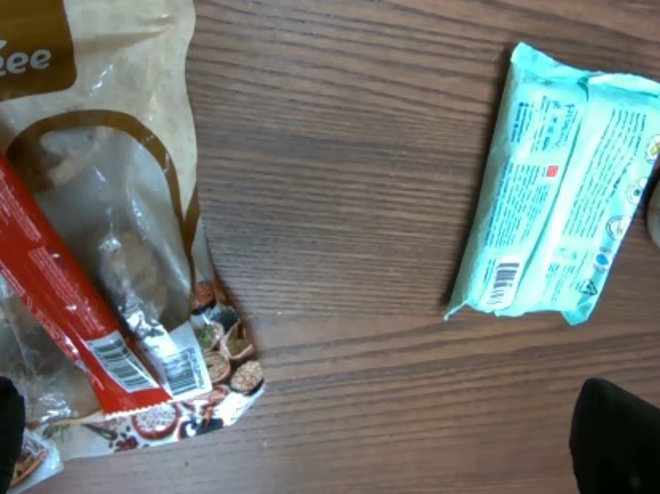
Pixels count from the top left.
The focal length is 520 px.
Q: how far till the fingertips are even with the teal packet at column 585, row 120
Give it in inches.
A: 5.7 in
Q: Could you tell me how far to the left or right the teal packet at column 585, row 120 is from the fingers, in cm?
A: right 12.6 cm
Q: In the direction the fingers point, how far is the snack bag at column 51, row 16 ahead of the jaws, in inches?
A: 4.7 in
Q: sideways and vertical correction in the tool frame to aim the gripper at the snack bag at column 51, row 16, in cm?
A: left 8.1 cm, up 5.8 cm
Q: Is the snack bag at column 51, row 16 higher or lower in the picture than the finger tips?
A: higher
